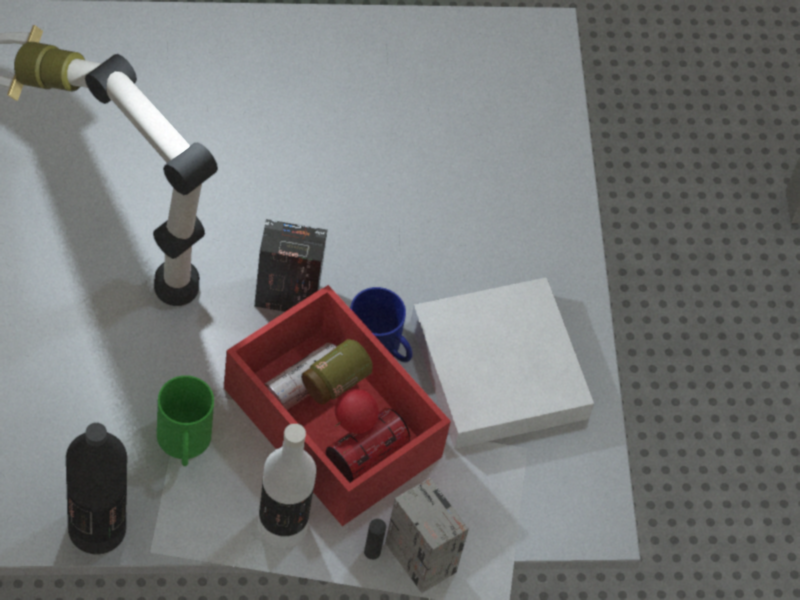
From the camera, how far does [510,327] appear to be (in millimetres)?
3968

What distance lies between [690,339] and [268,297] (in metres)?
1.381

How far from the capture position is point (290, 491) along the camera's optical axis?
3.627 meters

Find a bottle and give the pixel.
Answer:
(287, 491)

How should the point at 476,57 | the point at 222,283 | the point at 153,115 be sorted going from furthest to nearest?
the point at 476,57, the point at 222,283, the point at 153,115

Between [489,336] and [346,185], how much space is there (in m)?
0.385

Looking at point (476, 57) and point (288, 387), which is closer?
point (288, 387)

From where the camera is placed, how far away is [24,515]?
3.773m

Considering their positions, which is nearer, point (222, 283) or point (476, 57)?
point (222, 283)

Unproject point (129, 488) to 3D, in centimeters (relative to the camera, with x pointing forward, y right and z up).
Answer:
(381.4, -41.3, -28.8)

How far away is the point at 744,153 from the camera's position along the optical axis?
5347 mm

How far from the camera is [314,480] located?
12.002 feet

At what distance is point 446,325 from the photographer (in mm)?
3958

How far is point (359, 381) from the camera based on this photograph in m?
3.826

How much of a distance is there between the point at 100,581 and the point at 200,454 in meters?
0.918

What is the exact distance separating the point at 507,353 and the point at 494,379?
0.053 m

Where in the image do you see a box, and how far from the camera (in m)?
(501,362), 3.933 m

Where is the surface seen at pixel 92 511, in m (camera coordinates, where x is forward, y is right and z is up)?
(3.626, -0.447, -0.307)

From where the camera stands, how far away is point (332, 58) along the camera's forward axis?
4270mm
